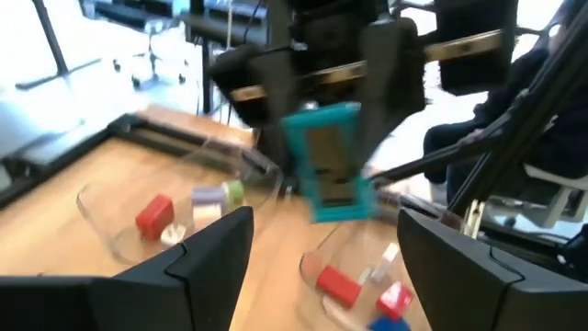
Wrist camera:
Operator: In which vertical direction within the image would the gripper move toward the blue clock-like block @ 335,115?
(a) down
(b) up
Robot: b
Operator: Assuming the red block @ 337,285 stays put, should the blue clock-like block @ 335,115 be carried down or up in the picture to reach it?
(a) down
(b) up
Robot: a
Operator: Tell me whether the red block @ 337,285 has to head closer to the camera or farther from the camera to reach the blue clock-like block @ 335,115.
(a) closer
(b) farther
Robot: a
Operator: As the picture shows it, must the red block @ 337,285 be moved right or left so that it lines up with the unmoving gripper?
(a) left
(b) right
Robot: a
